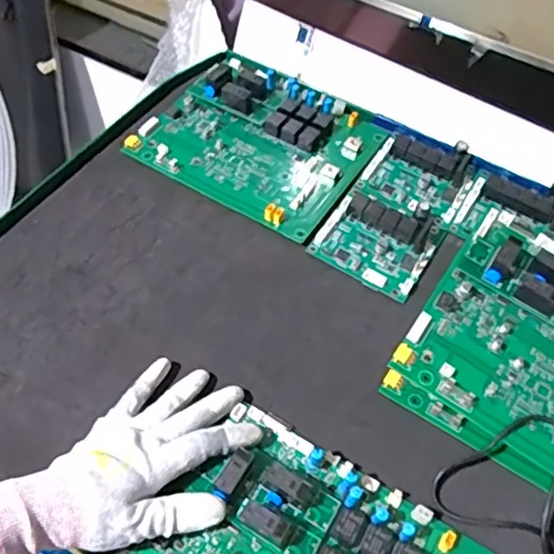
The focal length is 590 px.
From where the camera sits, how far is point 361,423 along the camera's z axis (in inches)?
16.73

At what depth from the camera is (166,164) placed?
554 millimetres

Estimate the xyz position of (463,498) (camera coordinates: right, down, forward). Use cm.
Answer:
(12.6, 14.9, 39.8)

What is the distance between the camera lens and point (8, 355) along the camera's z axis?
442 mm

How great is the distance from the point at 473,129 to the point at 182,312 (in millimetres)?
692

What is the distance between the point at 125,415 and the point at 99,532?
8.7cm

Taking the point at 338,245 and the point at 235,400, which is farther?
the point at 338,245

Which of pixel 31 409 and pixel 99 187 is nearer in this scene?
pixel 31 409

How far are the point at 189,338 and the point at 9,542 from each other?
0.188m

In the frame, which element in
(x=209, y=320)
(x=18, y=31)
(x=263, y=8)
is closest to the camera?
(x=209, y=320)

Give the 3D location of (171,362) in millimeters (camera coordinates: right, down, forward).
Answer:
(-78, 63, 438)

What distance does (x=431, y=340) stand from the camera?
428mm

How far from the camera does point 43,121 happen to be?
1297 millimetres

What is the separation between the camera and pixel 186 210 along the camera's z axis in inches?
20.47

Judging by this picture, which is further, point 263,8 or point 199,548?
point 263,8

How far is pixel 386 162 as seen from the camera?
0.570 meters

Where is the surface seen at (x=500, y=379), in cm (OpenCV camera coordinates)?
(15.9, 7.2, 41.9)

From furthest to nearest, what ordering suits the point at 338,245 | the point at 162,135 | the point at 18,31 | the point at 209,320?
the point at 18,31 > the point at 162,135 > the point at 338,245 > the point at 209,320

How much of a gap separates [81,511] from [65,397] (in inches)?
4.31

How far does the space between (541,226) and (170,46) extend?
0.730 metres

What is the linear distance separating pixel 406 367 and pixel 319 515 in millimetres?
117

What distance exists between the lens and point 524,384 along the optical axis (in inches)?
16.51

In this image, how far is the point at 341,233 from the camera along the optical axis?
0.521 meters
